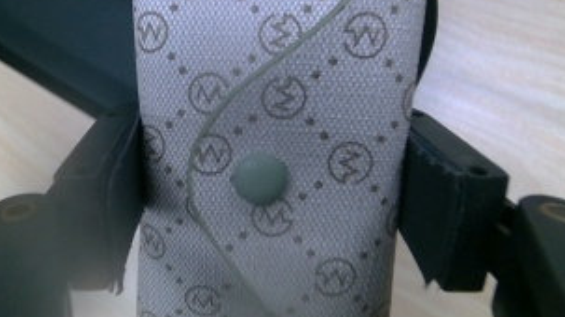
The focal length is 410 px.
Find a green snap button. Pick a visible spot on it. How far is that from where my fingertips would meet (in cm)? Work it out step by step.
Where the fingertips would meet: pixel (255, 129), depth ≈ 11.2 cm
Green snap button: pixel (260, 176), depth ≈ 7.7 cm
Ahead = object depth − fingertip depth = 7.7 − 11.2 = -3.5 cm
Right of the fingertips ≈ -0.2 cm
Down from the fingertips ≈ 0.7 cm
Total distance = √(ahead² + right² + down²) = √((-3.5)² + (-0.2)² + 0.7²) = 3.6 cm
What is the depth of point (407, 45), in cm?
7.3
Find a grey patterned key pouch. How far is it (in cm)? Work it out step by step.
Pixel: (280, 41)
Edges: (144, 128), (407, 128)
Size in the image = 407 − 144 = 263 px
Real size ≈ 5.2 cm
Depth = focal length × real size / size in the image = 410 × 5.2 / 263 = 8.1 cm
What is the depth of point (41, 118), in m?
0.247
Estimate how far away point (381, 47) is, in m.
0.072
